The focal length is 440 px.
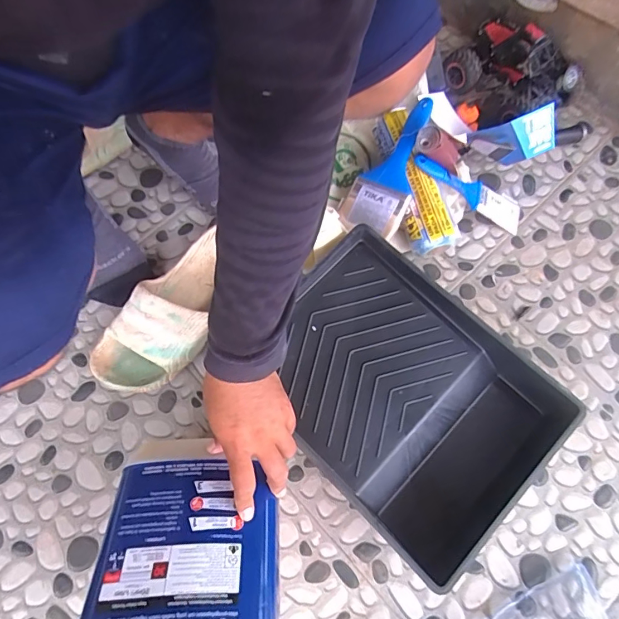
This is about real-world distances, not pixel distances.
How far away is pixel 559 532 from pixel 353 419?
0.960ft

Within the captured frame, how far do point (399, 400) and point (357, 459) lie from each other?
0.303 ft

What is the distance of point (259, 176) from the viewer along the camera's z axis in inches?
13.26

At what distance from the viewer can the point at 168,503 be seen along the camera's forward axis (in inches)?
17.61

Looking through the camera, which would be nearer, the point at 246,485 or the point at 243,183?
the point at 243,183

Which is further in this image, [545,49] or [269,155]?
[545,49]

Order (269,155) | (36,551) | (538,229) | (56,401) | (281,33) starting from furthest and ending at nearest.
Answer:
(538,229) → (56,401) → (36,551) → (269,155) → (281,33)

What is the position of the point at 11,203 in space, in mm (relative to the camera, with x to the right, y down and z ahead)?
(-193, -68, 284)

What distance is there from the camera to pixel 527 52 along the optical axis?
661 mm

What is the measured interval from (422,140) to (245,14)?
15.08 inches

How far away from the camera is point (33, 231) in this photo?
0.285 meters

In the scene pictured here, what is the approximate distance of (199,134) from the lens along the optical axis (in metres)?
0.574

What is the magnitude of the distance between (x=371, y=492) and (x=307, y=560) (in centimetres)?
11.6

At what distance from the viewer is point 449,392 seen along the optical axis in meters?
0.586

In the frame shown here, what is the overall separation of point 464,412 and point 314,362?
0.217 m

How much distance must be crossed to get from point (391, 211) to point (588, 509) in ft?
1.540

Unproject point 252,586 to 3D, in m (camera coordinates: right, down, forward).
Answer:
(-0.052, 0.253, 0.400)

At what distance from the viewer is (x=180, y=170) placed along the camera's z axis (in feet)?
2.126

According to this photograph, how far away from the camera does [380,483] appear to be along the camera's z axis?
21.86 inches

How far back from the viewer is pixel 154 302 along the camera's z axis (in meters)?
0.569

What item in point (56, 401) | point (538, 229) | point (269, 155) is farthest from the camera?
point (538, 229)

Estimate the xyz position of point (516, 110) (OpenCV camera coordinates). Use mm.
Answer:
(328, -315, 693)

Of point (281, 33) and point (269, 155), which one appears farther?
point (269, 155)
